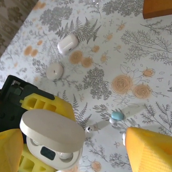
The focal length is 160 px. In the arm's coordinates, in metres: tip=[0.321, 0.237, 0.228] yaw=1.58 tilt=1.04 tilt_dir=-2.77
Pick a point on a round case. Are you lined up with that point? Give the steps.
Round case: at (55, 71)
Where the gripper would land, going straight down: (141, 150)
Gap right in the picture ~ -0.167 m
Gap up in the picture ~ 0.195 m
Picture right, in the arm's axes = (cos(yaw), sin(yaw)) = (cos(1.58), sin(1.58)) = (-0.009, 1.000)
Picture up, in the arm's axes = (-sin(yaw), cos(yaw)) = (-1.000, -0.009)
Move = gap right * picture right + gap up * picture up = -0.167 * (-0.009, 1.000) + 0.195 * (-1.000, -0.009) = (-0.193, -0.169) m
Target = tip + move = (0.321, 0.237) + (-0.193, -0.169) = (0.128, 0.068) m
Length of the move = sqrt((-0.193)**2 + (-0.169)**2) = 0.257 m
Lined up (within 0.02 m)? 0.257 >= 0.02, so no
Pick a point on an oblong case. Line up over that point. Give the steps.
Oblong case: at (67, 43)
Where the gripper would land, going straight down: (141, 150)
Gap right in the picture ~ -0.126 m
Gap up in the picture ~ 0.265 m
Picture right, in the arm's axes = (cos(yaw), sin(yaw)) = (cos(1.58), sin(1.58)) = (-0.009, 1.000)
Picture up, in the arm's axes = (-sin(yaw), cos(yaw)) = (-1.000, -0.009)
Move = gap right * picture right + gap up * picture up = -0.126 * (-0.009, 1.000) + 0.265 * (-1.000, -0.009) = (-0.264, -0.128) m
Target = tip + move = (0.321, 0.237) + (-0.264, -0.128) = (0.057, 0.109) m
Length of the move = sqrt((-0.264)**2 + (-0.128)**2) = 0.293 m
Lined up before moving (within 0.02 m)? 0.293 >= 0.02, so no
